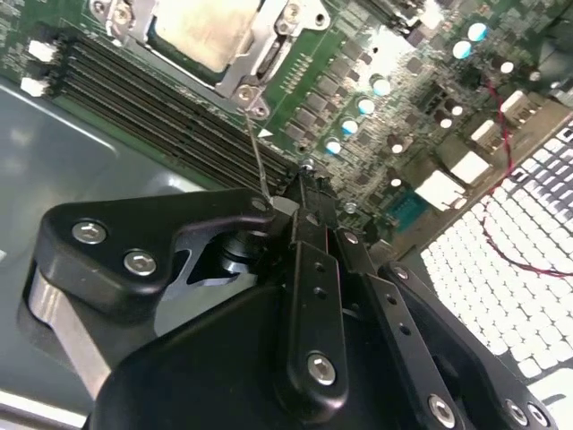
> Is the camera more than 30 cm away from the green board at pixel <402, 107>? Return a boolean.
False
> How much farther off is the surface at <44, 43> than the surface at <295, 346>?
About 10.5 cm.
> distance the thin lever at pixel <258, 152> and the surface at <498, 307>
About 14.4 cm.
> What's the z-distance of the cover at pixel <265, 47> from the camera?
About 17.7 cm.
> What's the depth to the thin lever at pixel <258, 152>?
About 21.0 cm.
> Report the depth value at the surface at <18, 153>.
About 19.1 cm.
